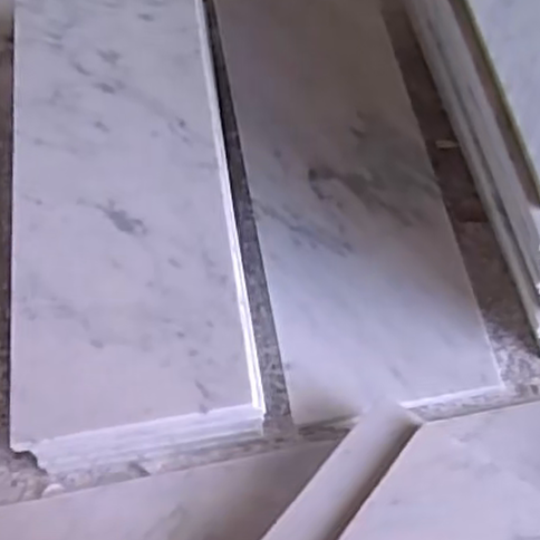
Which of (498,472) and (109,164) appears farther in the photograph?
(109,164)

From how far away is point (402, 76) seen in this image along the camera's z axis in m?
0.747

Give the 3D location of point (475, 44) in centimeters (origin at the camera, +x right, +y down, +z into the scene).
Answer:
(13.5, -14.7, 53.5)

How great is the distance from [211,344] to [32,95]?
0.915ft

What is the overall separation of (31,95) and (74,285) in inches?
7.46

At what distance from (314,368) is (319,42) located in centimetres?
33.8

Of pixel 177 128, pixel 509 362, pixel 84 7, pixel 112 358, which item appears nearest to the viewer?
pixel 112 358

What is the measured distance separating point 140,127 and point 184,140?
0.038 meters

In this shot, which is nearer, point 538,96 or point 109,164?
point 538,96

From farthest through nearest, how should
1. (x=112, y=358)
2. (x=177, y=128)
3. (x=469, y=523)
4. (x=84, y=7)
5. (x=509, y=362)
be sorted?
(x=84, y=7)
(x=177, y=128)
(x=509, y=362)
(x=112, y=358)
(x=469, y=523)

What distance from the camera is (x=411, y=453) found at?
1.622 feet

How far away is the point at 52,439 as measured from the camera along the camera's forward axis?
19.72 inches

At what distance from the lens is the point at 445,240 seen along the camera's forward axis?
2.089 feet

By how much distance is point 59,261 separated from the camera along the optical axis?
576mm

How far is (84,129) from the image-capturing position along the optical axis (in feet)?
2.122

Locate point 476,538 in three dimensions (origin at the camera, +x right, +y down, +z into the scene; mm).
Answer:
(123, 160, 458)

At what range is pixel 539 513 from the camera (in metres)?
0.461

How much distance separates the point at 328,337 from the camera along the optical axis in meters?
0.601

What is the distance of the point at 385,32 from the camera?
0.776 m

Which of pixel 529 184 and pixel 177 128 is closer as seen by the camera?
pixel 529 184

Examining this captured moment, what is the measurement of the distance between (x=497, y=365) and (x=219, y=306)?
0.684 ft

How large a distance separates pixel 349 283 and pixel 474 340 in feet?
0.350

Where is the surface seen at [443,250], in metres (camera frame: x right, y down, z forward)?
(0.137, -0.015, 0.631)
